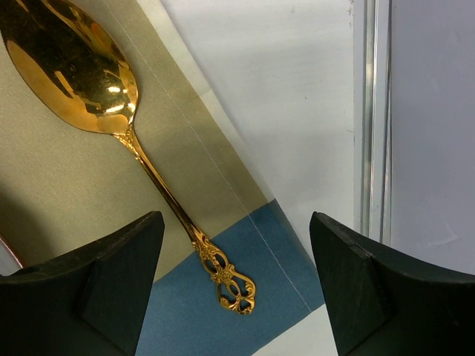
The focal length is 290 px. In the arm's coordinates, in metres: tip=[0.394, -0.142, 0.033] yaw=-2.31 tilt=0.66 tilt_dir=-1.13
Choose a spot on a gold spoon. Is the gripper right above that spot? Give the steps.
Gold spoon: pixel (64, 55)
Going straight down, the gripper lands at: (223, 202)
Error right in the picture ≈ -0.069 m
Error up in the picture ≈ 0.078 m
Picture right, in the arm's axes = (cos(yaw), sin(yaw)) = (cos(-2.31), sin(-2.31)) = (-0.674, -0.739)
Picture up, in the arm's axes = (-sin(yaw), cos(yaw)) = (0.739, -0.674)
Move = error right × picture right + error up × picture up = -0.069 × (-0.674, -0.739) + 0.078 × (0.739, -0.674) = (0.104, -0.002) m
Target = tip + move = (0.394, -0.142) + (0.104, -0.002) = (0.498, -0.144) m
Length of the move = √(0.104² + (-0.002)²) = 0.104 m
Lined up (within 0.02 m)? 0.104 ≥ 0.02, so no
